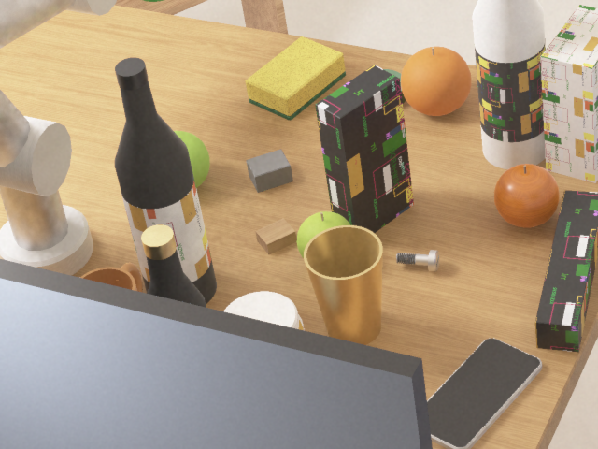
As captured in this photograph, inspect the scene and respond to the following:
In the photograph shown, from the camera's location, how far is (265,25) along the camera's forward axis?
3431mm

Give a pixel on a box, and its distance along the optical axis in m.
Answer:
(572, 97), 1.951 m

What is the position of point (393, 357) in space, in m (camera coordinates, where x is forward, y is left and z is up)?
(1.343, -0.070, -0.098)

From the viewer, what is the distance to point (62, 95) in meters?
2.262

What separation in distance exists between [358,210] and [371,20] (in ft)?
5.743

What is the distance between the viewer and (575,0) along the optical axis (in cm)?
362.6

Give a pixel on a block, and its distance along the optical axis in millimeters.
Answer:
(276, 236), 1994 millimeters

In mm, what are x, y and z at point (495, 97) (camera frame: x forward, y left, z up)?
(1988, -214, 138)

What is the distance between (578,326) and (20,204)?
60.5 centimetres

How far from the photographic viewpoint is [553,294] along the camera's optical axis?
1.841 m

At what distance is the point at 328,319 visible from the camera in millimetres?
1855

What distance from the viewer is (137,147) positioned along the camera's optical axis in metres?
1.811

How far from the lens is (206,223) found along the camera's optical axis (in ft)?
6.721

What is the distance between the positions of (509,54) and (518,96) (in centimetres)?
5.8

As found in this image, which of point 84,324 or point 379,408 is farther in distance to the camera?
point 84,324

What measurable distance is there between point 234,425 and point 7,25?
1.875ft

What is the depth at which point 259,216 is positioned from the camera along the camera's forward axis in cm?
204.5

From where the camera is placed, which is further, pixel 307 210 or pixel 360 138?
pixel 307 210

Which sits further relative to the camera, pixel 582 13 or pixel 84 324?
pixel 582 13
